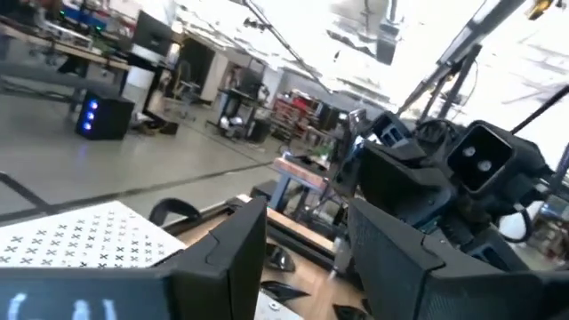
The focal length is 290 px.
Ranking pixel [101, 258] and pixel [59, 48] by depth, the farther comes out as pixel [59, 48].
When pixel [92, 197] and pixel [140, 135] are compared by camera distance, the farther is pixel [140, 135].
The distance between the lens and pixel [336, 59] is 17.9 ft.
